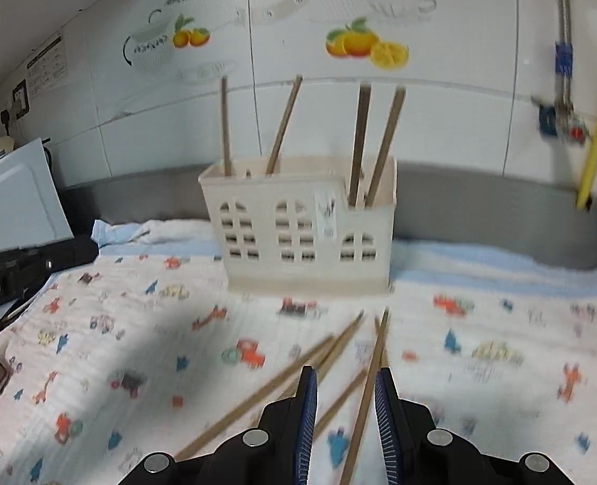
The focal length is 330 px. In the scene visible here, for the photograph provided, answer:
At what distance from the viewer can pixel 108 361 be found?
307 millimetres

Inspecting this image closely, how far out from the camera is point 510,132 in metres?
0.333

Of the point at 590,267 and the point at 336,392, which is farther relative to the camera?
the point at 590,267

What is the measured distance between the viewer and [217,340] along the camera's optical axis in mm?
321

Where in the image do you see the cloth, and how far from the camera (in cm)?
(502, 359), 25.0 cm

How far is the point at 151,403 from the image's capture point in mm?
258

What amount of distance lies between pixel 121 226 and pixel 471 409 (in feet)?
2.032

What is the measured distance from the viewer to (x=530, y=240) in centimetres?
36.4

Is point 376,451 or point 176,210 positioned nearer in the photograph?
point 376,451

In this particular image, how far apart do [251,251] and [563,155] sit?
415mm

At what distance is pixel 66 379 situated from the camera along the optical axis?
287 mm

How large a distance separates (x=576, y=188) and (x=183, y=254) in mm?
580

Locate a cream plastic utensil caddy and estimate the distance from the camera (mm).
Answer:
(301, 231), 322 mm

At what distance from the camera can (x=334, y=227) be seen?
0.314 meters

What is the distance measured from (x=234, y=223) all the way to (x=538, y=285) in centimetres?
37.5

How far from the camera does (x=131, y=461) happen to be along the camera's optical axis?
0.205m

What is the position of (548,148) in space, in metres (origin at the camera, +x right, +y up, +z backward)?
(0.314, 0.139, -0.321)

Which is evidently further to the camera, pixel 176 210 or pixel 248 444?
pixel 176 210

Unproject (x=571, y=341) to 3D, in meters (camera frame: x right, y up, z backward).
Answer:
(0.288, -0.094, -0.245)
